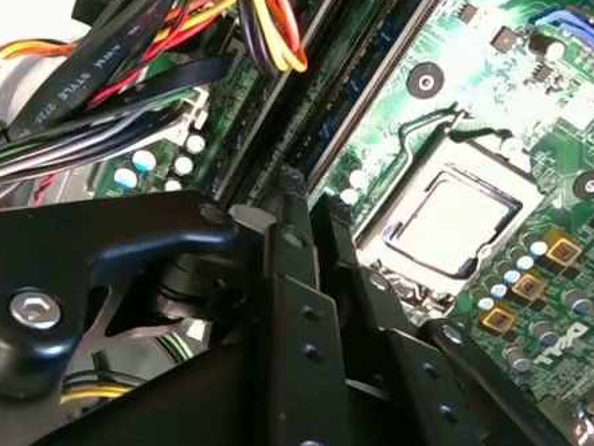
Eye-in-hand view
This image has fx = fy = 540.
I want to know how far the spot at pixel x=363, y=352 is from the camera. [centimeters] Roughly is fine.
around 11 centimeters

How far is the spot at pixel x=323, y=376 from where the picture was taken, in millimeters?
around 78 millimeters

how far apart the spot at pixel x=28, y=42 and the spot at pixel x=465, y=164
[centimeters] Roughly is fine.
around 14 centimeters

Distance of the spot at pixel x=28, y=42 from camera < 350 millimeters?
yes

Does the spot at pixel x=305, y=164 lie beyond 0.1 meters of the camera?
yes

